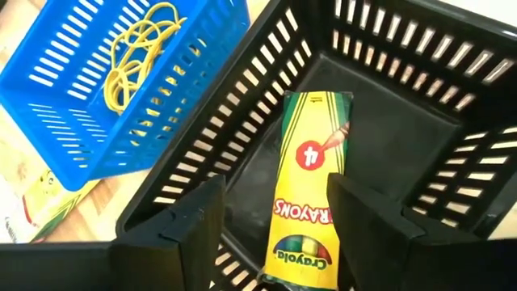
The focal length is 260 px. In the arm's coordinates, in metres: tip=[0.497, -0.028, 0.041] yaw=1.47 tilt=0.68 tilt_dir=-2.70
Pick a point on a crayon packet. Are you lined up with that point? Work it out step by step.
Crayon packet: at (307, 190)
Spot straight below the gripper: (296, 189)
Error right in the picture ≈ 0.005 m
Error up in the picture ≈ 0.000 m
Picture right, in the arm's axes = (cos(yaw), sin(yaw)) = (cos(1.47), sin(1.47)) = (0.101, 0.995)
Picture up, in the arm's axes = (-sin(yaw), cos(yaw)) = (-0.995, 0.101)
Move = error right × picture right + error up × picture up = 0.005 × (0.101, 0.995) + 0.000 × (-0.995, 0.101) = (0.001, 0.005) m
Target = tip + move = (0.497, -0.028) + (0.001, 0.005) = (0.498, -0.023) m
Length of the move = √(0.001² + 0.005²) = 0.005 m
Lined up (within 0.02 m)? 0.005 < 0.02, so yes
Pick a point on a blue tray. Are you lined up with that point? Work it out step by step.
Blue tray: at (56, 60)
Spot straight below the gripper: (296, 189)
Error right in the picture ≈ -0.164 m
Error up in the picture ≈ 0.091 m
Picture right, in the arm's axes = (cos(yaw), sin(yaw)) = (cos(1.47), sin(1.47)) = (0.101, 0.995)
Picture up, in the arm's axes = (-sin(yaw), cos(yaw)) = (-0.995, 0.101)
Move = error right × picture right + error up × picture up = -0.164 × (0.101, 0.995) + 0.091 × (-0.995, 0.101) = (-0.107, -0.154) m
Target = tip + move = (0.497, -0.028) + (-0.107, -0.154) = (0.390, -0.182) m
Length of the move = √((-0.107)² + (-0.154)²) = 0.188 m
Lined up (within 0.02 m)? 0.188 ≥ 0.02, so no
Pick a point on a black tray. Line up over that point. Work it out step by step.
Black tray: at (420, 121)
Spot straight below the gripper: (296, 189)
Error right in the picture ≈ 0.060 m
Error up in the picture ≈ 0.034 m
Picture right, in the arm's axes = (cos(yaw), sin(yaw)) = (cos(1.47), sin(1.47)) = (0.101, 0.995)
Picture up, in the arm's axes = (-sin(yaw), cos(yaw)) = (-0.995, 0.101)
Move = error right × picture right + error up × picture up = 0.060 × (0.101, 0.995) + 0.034 × (-0.995, 0.101) = (-0.028, 0.063) m
Target = tip + move = (0.497, -0.028) + (-0.028, 0.063) = (0.469, 0.035) m
Length of the move = √((-0.028)² + 0.063²) = 0.069 m
Lined up before the move (within 0.02 m)? 0.069 ≥ 0.02, so no
